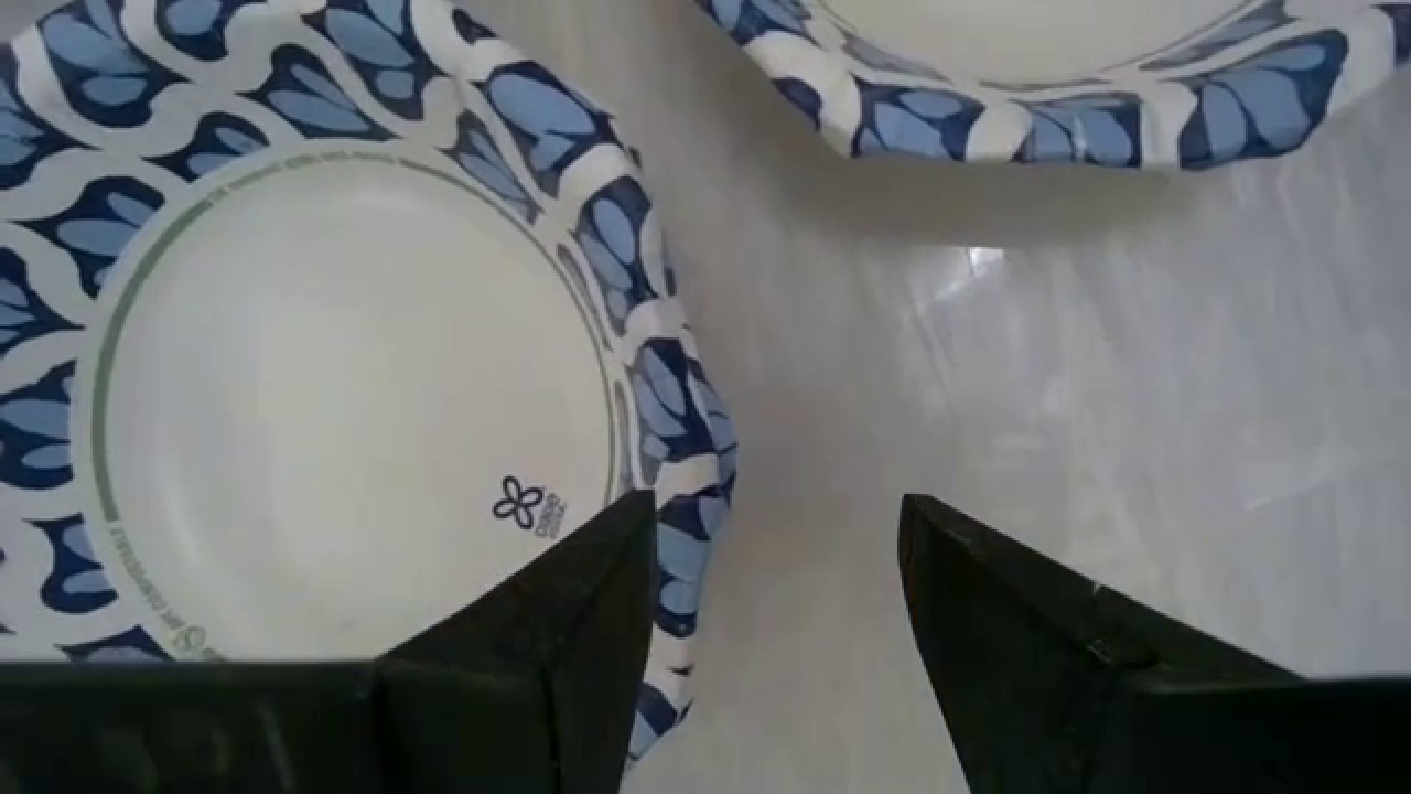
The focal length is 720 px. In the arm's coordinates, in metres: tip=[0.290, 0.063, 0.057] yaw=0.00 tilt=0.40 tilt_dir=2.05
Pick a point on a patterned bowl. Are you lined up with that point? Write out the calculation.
Patterned bowl: at (933, 95)
Spot straight below the gripper: (795, 490)
Offset right in the picture ~ 0.023 m
Offset up in the picture ~ 0.064 m
Picture right, in the arm's axes = (cos(yaw), sin(yaw)) = (cos(0.00), sin(0.00)) = (1.000, 0.000)
Picture up, in the arm's axes = (-sin(yaw), cos(yaw)) = (0.000, 1.000)
Move = offset right * picture right + offset up * picture up = 0.023 * (1.000, 0.000) + 0.064 * (0.000, 1.000) = (0.023, 0.064) m
Target = tip + move = (0.290, 0.063) + (0.023, 0.064) = (0.313, 0.127) m
Distance to move = sqrt(0.023**2 + 0.064**2) = 0.068 m
Lined up (within 0.02 m)? 0.068 >= 0.02, so no
